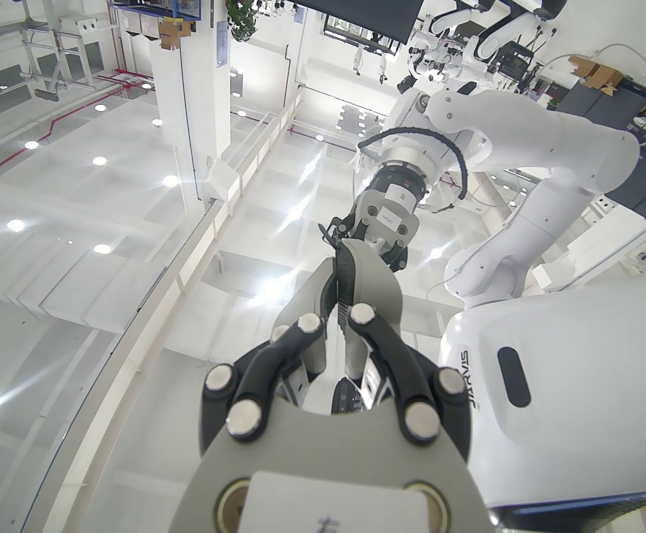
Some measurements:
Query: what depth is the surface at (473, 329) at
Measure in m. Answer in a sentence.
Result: The surface at (473, 329) sits 0.361 m from the camera.
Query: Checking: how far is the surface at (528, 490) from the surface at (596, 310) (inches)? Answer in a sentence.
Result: Taking depth into account, the surface at (528, 490) and the surface at (596, 310) are 8.7 in apart.
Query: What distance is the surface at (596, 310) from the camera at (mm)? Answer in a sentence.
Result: Measured from the camera, the surface at (596, 310) is 276 mm away.
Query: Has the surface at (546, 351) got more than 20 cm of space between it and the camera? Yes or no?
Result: yes
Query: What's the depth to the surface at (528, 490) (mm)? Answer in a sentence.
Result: In camera coordinates, the surface at (528, 490) has a depth of 232 mm.
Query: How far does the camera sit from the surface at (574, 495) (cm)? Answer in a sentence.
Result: The camera is separated from the surface at (574, 495) by 20.7 cm.
